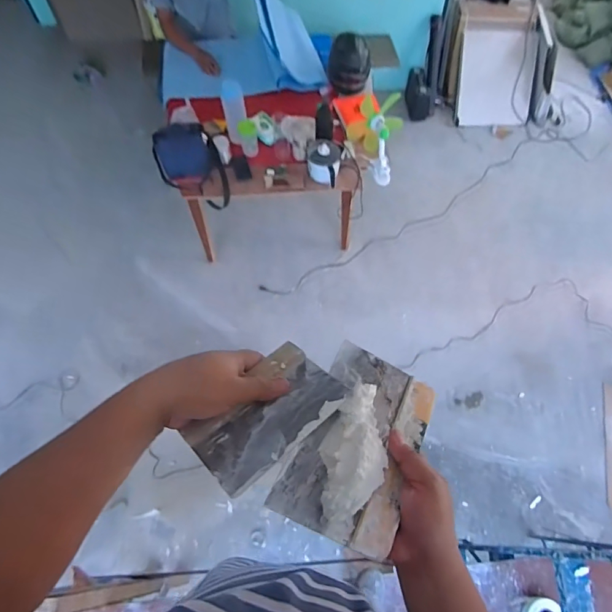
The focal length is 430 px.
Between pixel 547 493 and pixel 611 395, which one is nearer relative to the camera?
pixel 547 493

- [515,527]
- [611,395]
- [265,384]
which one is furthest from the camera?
[611,395]

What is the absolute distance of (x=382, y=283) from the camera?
266.0cm

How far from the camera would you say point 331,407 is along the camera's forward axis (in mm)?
405

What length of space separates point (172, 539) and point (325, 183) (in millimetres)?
1851

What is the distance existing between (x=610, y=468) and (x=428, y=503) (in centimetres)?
232.3

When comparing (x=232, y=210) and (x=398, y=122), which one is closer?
(x=398, y=122)

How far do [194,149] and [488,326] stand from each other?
1.78 m

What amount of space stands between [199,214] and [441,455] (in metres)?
1.81

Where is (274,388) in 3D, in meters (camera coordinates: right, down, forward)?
(-0.030, 0.085, 0.435)

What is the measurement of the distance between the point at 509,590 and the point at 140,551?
168.1 cm

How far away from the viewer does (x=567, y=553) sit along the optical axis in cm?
94.3

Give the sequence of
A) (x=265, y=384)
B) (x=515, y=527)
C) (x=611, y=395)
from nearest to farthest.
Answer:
1. (x=265, y=384)
2. (x=515, y=527)
3. (x=611, y=395)

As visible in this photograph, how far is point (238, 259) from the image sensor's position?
107.00 inches

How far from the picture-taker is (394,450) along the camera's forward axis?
1.281ft

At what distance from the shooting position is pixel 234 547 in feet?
6.37

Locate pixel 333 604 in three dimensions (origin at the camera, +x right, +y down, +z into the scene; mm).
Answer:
(24, 279, 369)

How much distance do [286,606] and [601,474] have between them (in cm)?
236.7

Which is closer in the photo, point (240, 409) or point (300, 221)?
point (240, 409)

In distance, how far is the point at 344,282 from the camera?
8.858 feet

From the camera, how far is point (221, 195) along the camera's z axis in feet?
7.01

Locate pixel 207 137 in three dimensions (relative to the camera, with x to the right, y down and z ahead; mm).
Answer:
(-418, -725, 2138)

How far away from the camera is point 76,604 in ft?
3.59
